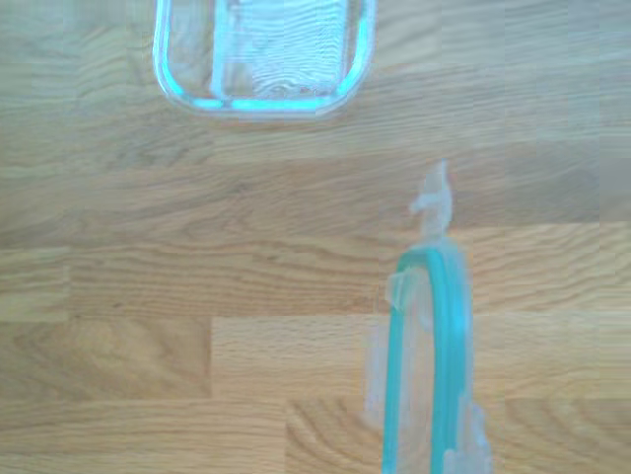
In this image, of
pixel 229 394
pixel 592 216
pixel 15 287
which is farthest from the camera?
pixel 15 287

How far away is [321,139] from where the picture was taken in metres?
0.385

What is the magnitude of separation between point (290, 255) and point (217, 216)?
5.6 cm

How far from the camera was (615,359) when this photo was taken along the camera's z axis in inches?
13.48

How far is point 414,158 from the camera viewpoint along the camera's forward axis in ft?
1.223

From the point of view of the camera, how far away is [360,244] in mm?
373

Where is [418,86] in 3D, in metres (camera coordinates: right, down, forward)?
(0.060, -0.098, 0.377)

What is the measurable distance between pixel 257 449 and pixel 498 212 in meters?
0.209

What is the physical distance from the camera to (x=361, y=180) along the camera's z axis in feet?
1.237

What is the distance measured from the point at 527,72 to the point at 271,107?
163mm

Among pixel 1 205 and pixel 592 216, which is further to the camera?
pixel 1 205

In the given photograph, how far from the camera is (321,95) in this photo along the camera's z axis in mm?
387

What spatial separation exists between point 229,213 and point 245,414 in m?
0.129

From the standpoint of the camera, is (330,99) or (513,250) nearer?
(513,250)

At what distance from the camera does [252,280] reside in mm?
383

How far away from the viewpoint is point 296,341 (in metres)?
0.374

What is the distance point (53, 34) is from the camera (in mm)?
424

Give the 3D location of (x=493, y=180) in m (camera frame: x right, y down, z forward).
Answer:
(0.104, -0.037, 0.363)

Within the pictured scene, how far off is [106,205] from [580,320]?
0.311 metres

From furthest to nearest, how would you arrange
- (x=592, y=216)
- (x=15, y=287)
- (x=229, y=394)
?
1. (x=15, y=287)
2. (x=229, y=394)
3. (x=592, y=216)

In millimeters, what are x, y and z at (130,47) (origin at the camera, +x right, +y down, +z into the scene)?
(-134, -133, 413)

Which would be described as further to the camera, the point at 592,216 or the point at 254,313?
the point at 254,313

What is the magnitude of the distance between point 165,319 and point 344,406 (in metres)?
0.130
